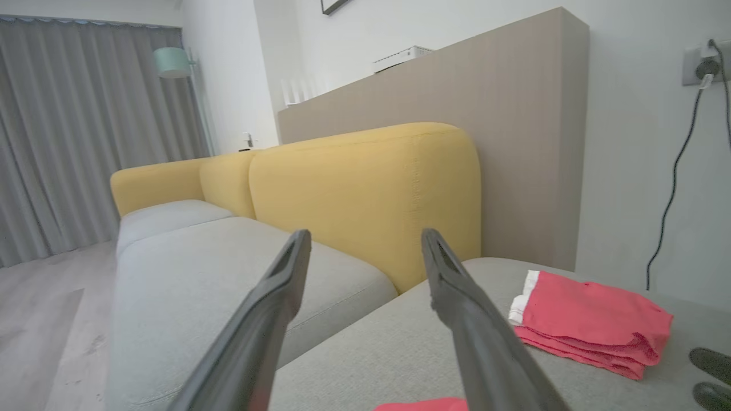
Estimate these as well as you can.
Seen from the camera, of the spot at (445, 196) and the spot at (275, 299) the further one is the spot at (445, 196).
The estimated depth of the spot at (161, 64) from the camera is 2405 millimetres.
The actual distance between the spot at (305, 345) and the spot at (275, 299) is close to 500 millimetres.
